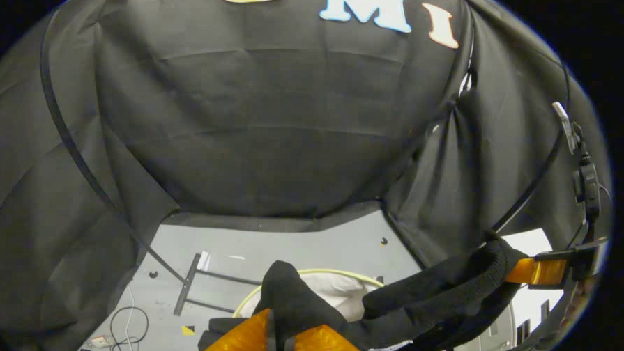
camera depth of the laundry hamper at (x=321, y=273) - 487mm
the black cloth wall at (x=265, y=128) observed depth - 849mm
sensor-to-grey floor at (x=293, y=246) distance - 1006mm
